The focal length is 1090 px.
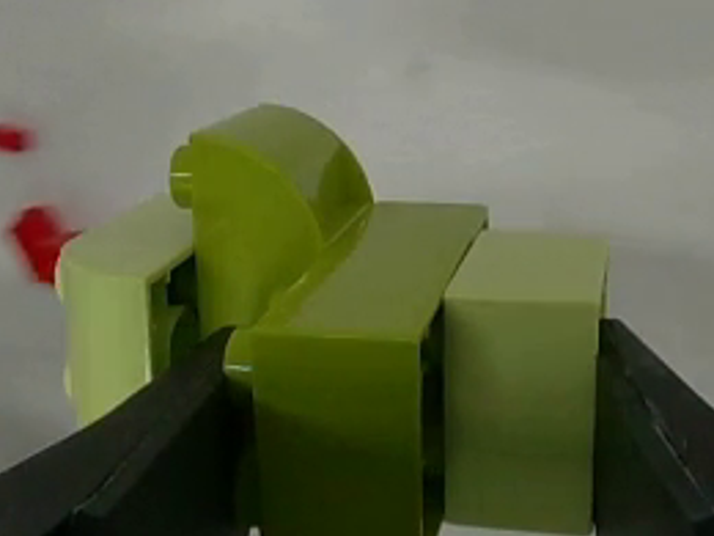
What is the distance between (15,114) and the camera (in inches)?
15.95

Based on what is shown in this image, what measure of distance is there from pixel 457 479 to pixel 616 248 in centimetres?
14.6

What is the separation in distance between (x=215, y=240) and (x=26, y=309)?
0.294 metres

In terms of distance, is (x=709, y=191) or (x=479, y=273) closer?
(x=479, y=273)

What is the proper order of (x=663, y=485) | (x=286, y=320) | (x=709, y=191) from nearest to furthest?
(x=663, y=485)
(x=286, y=320)
(x=709, y=191)

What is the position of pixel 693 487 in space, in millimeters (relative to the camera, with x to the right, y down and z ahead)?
(27, 18, 86)

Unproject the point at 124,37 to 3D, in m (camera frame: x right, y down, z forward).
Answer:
(-0.075, -0.076, 0.360)

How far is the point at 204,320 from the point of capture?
0.155 meters

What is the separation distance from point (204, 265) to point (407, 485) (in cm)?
4.7

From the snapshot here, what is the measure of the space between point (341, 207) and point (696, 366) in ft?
0.450

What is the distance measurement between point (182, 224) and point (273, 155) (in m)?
0.020

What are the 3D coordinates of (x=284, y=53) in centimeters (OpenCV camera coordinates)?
(-2.1, -6.3, 32.0)

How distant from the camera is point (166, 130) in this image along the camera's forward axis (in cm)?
35.8

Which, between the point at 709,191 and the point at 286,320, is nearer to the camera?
the point at 286,320

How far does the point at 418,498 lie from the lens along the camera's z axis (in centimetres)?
12.4

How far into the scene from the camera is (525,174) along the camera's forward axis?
10.94 inches

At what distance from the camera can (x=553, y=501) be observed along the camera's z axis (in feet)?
0.431

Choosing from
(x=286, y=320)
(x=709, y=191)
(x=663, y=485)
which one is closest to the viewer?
(x=663, y=485)

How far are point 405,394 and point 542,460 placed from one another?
0.021 meters

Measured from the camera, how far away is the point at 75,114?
1.261ft

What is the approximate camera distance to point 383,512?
0.412 ft

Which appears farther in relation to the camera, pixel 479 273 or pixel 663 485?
pixel 479 273

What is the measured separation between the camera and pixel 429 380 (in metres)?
0.126
